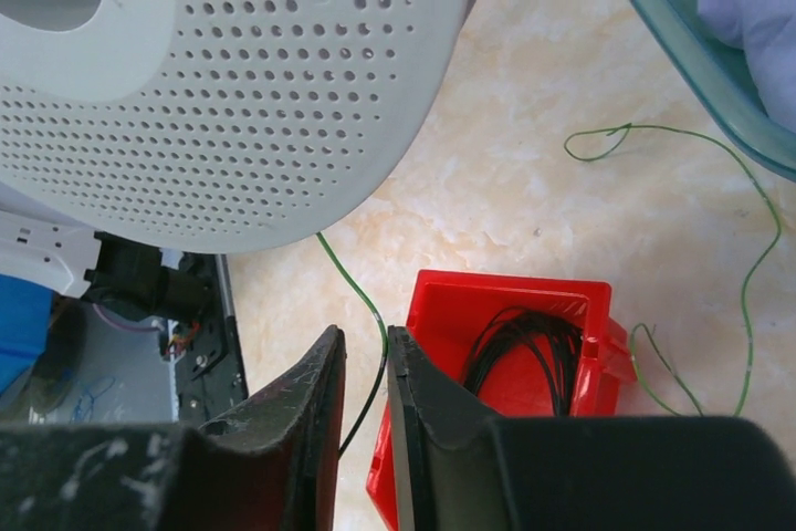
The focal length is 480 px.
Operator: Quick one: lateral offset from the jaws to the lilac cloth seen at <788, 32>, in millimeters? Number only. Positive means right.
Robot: 219
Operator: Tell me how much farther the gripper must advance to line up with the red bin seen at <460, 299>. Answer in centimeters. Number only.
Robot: 10.2
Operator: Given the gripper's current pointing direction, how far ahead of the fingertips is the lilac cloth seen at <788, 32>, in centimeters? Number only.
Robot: 17.4
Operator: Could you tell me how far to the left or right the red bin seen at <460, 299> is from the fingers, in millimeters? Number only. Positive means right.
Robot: 55
